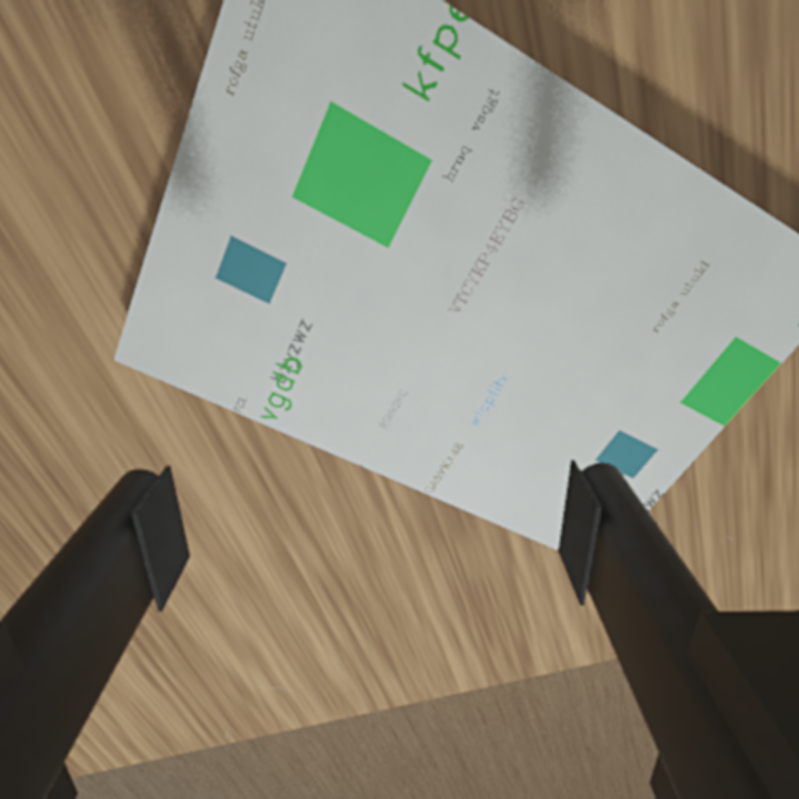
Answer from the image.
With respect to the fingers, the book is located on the right.
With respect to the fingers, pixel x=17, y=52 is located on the left.
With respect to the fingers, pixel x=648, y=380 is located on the right.
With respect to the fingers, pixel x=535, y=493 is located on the right.
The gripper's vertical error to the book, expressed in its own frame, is 1.4 inches up.
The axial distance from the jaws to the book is 2.9 inches.
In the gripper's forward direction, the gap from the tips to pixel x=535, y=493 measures 3.0 inches.
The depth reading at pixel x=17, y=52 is 6.2 inches.
